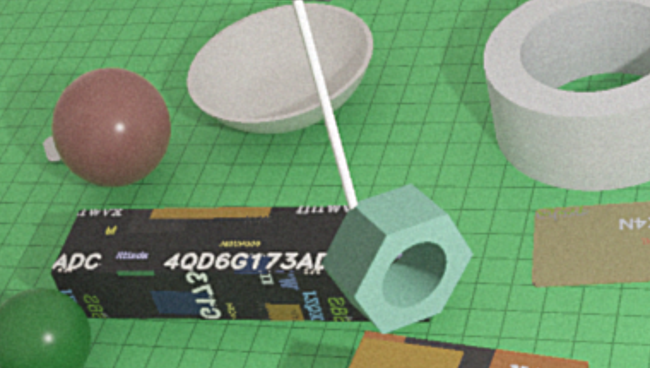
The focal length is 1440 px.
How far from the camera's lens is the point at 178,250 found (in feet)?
2.337

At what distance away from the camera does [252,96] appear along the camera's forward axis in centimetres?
84.8

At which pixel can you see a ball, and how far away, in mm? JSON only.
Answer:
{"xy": [112, 127], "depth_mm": 772}

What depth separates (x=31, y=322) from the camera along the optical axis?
67.7 centimetres

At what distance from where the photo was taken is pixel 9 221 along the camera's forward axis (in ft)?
2.679

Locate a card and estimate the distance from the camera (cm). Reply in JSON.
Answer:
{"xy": [626, 243], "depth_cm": 69.9}

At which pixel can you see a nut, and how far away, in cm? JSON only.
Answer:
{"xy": [414, 271], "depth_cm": 31.3}

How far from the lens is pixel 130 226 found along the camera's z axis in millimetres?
734

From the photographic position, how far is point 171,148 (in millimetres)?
835

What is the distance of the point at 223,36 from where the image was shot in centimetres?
85.6
